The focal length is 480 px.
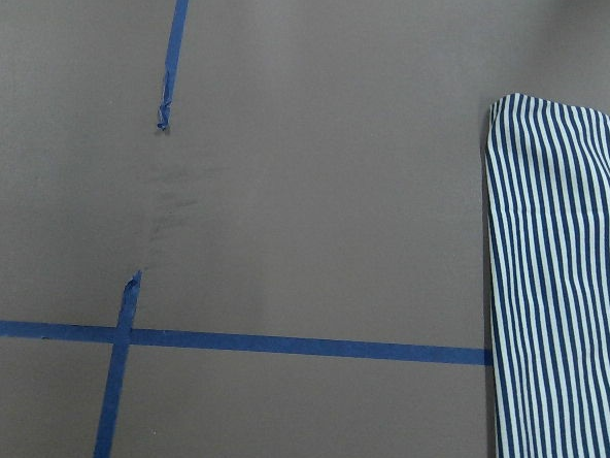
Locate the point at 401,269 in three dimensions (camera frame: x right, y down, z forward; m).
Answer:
(0.064, 0.027, 0.318)

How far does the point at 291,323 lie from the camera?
304 millimetres

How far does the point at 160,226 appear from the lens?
324mm

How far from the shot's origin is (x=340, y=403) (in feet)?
0.945

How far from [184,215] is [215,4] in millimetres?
186

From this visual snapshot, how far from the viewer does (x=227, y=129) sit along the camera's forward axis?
1.154 ft

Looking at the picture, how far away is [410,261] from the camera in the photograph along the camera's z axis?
1.049ft

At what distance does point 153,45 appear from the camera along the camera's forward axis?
0.376 meters

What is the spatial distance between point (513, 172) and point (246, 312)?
8.30 inches

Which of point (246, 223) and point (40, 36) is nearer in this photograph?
point (246, 223)

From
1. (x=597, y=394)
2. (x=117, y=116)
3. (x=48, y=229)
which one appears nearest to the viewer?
(x=597, y=394)

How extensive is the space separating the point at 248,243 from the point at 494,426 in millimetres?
188

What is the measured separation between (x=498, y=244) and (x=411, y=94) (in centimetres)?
13.1

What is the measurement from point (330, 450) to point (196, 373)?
9.2cm

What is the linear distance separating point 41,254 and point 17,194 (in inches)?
1.97

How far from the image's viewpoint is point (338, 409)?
0.942 ft

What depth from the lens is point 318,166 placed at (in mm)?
343

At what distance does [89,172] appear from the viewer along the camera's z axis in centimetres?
33.6

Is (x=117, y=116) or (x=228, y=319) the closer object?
(x=228, y=319)

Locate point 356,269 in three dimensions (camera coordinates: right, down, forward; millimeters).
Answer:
(34, 27, 317)

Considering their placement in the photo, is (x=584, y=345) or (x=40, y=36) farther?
(x=40, y=36)

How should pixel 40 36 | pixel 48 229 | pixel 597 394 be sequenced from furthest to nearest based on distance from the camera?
pixel 40 36
pixel 48 229
pixel 597 394

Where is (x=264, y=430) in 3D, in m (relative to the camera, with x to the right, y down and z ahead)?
(-0.024, 0.119, 0.282)
